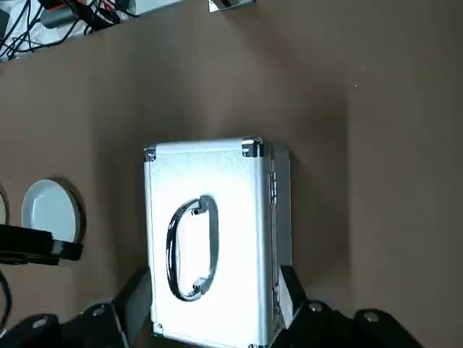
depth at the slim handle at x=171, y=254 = 11 in
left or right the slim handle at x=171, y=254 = left
